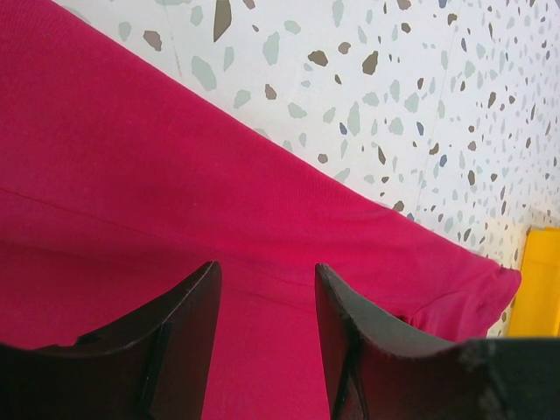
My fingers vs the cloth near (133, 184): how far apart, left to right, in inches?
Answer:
Probably 2.9 inches left.
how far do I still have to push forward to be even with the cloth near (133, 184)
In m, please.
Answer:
I'd say 0.053 meters.
